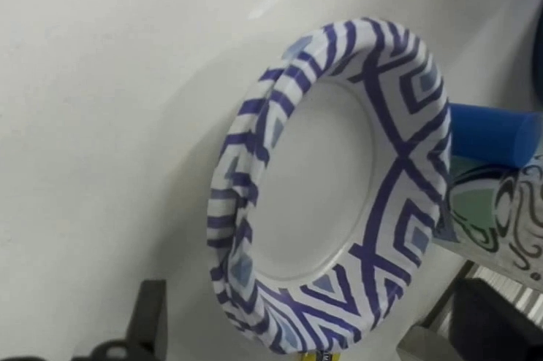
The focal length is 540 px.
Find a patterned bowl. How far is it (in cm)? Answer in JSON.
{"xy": [310, 310], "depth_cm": 27.8}
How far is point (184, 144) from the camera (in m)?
0.23
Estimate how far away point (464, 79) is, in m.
0.34
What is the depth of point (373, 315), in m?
0.29
